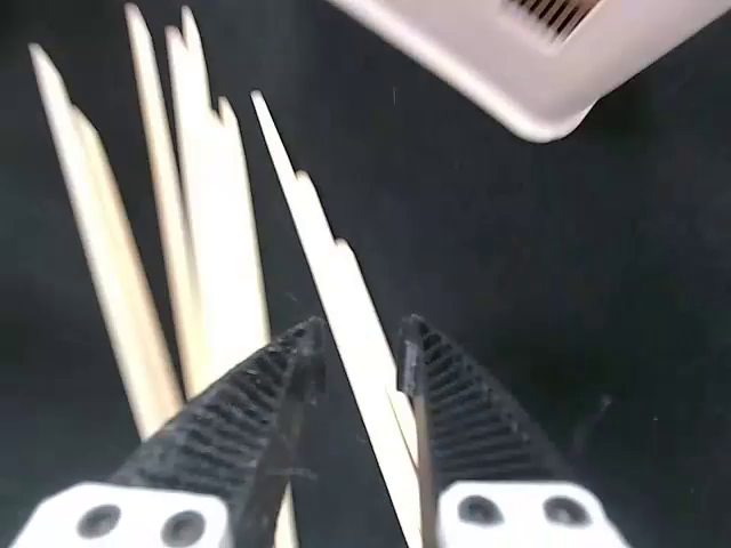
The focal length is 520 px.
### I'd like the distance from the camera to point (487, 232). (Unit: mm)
199 mm

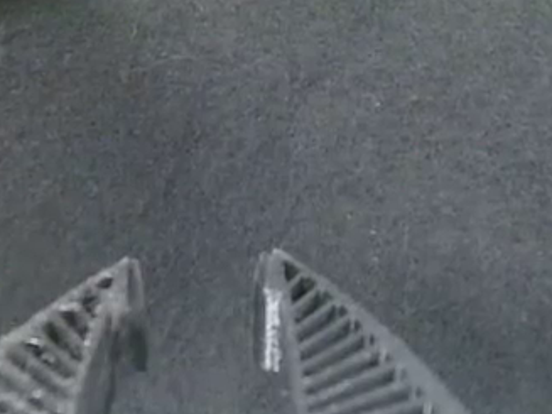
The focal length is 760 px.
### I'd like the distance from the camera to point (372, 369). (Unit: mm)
106 mm

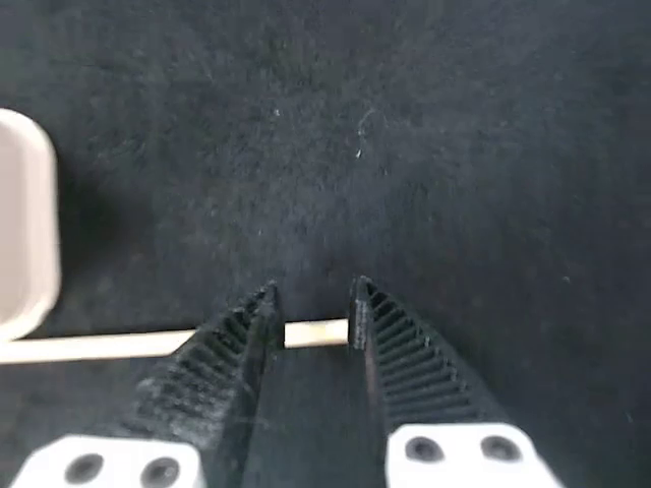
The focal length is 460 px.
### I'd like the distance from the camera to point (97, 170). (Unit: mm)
155 mm

